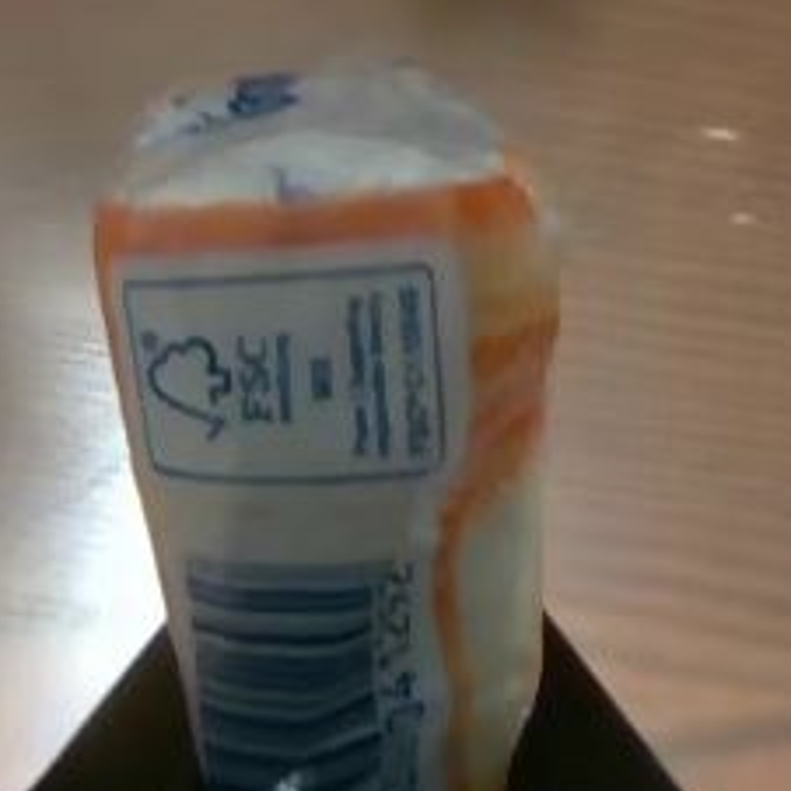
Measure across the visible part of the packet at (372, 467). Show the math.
Real size ≈ 2.1 cm
Edges: (137, 482), (536, 458)
Size in the image = √((536 - 137)² + (482 - 458)²) = 400 px
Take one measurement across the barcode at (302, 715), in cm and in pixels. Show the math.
Real size ≈ 1.0 cm
Edges: (197, 715), (376, 715)
Size in the image = 376 - 197 = 179 px
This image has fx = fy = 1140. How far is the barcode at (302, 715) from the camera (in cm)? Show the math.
Depth = focal length · real size / size in the image = 1140 · 1.0 / 179 = 6.4 cm
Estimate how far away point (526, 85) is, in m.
0.224
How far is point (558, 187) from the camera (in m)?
0.230
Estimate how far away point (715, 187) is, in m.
0.232
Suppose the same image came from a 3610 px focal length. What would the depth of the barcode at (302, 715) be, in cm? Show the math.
Depth = focal length · real size / size in the image = 3610 · 1.0 / 179 = 20.2 cm
